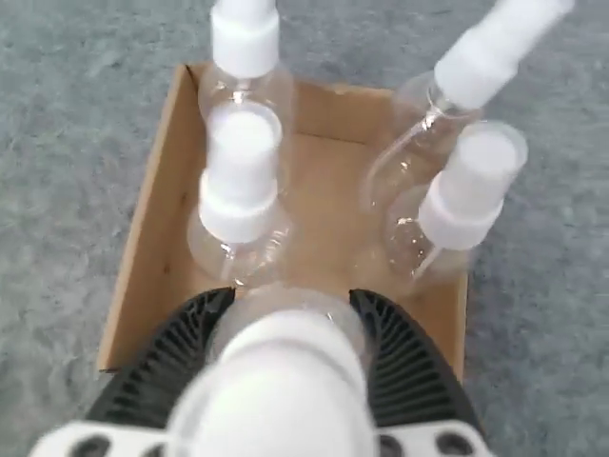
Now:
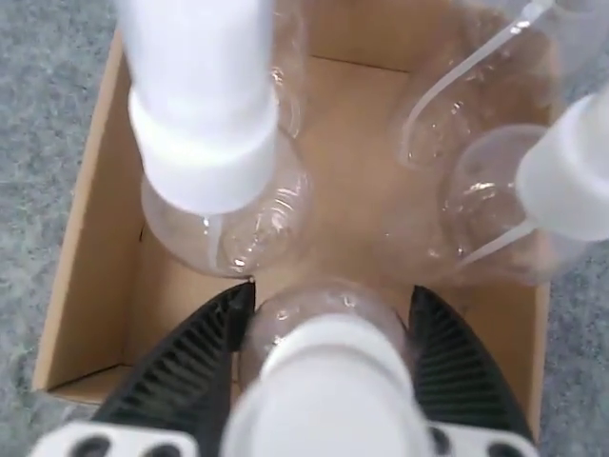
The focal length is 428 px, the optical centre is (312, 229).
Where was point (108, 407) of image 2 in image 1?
on the gripper
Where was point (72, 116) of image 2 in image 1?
[125, 181]
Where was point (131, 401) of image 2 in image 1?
on the gripper
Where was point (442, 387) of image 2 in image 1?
on the gripper
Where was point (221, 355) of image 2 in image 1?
on the gripper
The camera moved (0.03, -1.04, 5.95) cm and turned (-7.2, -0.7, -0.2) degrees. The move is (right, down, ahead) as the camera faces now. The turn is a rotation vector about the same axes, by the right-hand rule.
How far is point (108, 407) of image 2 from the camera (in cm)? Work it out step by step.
Match in image 1: it moves with the camera, so can't triangulate
Estimated depth ≈ 8.2 cm
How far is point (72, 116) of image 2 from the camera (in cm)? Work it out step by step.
Match in image 1: (125, 181)
Lens distortion: small
Without the rotation = (125, 181) rotated by (7.2, 0.7, 0.2) degrees = (127, 125)
Shift in x = 127 - 72 = 55 px
Pixels from centre = 127 - 312 = -185 px
Depth = (focal length × move right - pixels from centre × move ahead) / shift = (428 × 0.03 - (-185) × 5.95) / 55 = (12.84 - (-1100.75)) / 55 = 1113.59 / 55 = 20.2 cm
